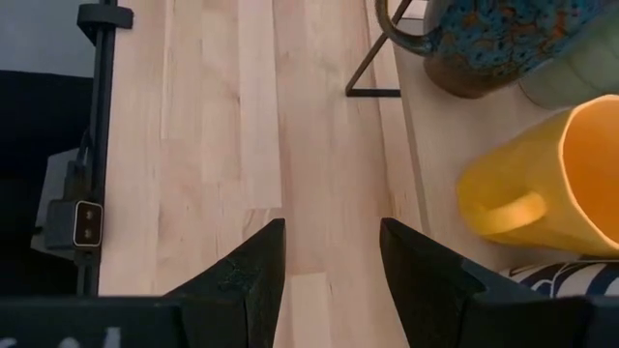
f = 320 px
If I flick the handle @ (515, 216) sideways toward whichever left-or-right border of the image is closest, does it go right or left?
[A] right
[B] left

[A]

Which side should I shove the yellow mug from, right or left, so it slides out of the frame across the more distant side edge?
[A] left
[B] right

[B]

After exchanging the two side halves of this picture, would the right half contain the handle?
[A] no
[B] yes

[A]

